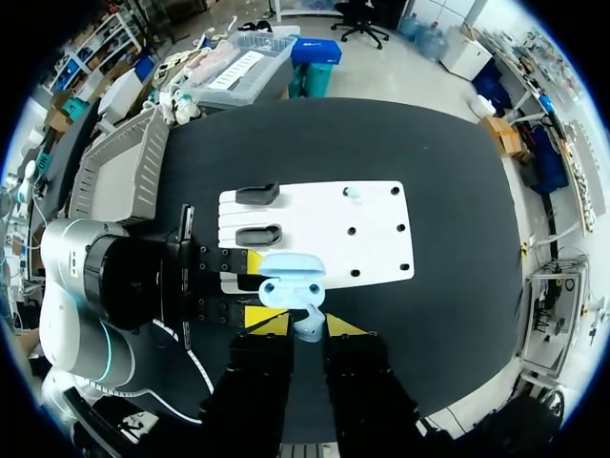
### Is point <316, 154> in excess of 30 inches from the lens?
nope

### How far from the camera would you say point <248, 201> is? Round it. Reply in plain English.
The distance between the lens and point <248, 201> is 11 inches.

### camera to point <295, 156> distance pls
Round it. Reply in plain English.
The camera is separated from point <295, 156> by 12 inches.

